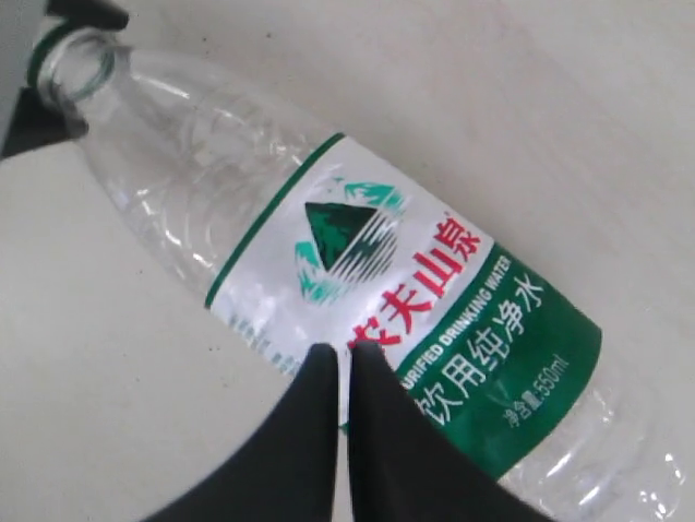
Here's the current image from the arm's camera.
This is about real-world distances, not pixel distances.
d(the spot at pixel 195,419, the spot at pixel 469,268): 6 inches.
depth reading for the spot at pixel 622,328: 7 inches.
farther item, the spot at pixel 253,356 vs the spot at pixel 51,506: The spot at pixel 51,506.
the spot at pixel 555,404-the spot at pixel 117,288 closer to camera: The spot at pixel 555,404.
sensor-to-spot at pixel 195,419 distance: 9 inches.
